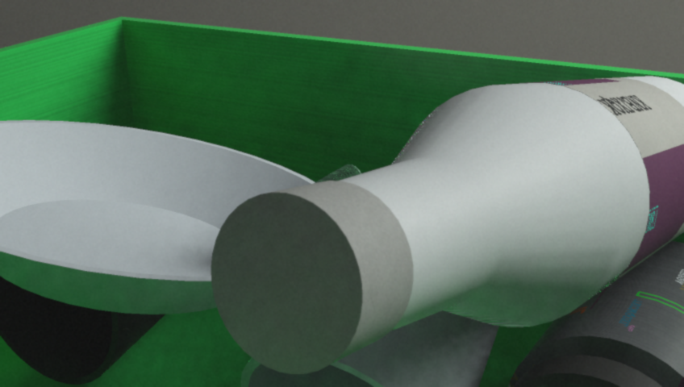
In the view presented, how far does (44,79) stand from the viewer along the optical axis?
18.09 inches

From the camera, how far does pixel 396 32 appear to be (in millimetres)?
3145

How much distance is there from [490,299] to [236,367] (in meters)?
0.215

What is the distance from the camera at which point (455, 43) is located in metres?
3.083

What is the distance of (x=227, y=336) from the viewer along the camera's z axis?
1.370ft

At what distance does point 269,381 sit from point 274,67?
0.186m

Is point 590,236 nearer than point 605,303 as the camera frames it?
Yes

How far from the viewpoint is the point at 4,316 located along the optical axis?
1.316 ft

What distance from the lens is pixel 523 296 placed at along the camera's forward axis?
20.5 cm

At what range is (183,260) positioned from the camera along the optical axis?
31.6cm

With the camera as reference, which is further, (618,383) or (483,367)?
(483,367)

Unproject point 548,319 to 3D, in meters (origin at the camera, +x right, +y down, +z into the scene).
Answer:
(0.049, 0.030, 0.225)

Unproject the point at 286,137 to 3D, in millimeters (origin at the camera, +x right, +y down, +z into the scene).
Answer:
(-27, -28, 465)

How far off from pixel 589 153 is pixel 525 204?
0.088 feet

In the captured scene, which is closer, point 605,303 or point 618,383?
point 618,383

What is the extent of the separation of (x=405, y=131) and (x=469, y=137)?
0.226 meters

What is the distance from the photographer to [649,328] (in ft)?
0.930
